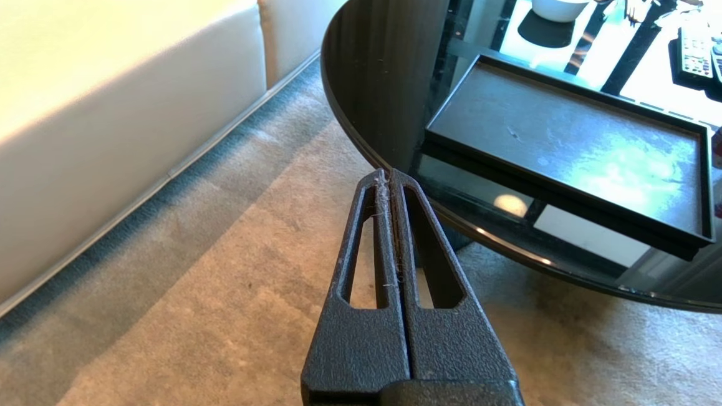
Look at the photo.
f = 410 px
**How much distance separates the camera from point x=164, y=264?**
Maybe 91.3 centimetres.

**How much distance separates the camera from point x=12, y=5?**
Maybe 78.2 centimetres.

**How much distance separates the camera from point x=42, y=211?**
Maybe 66.4 centimetres.

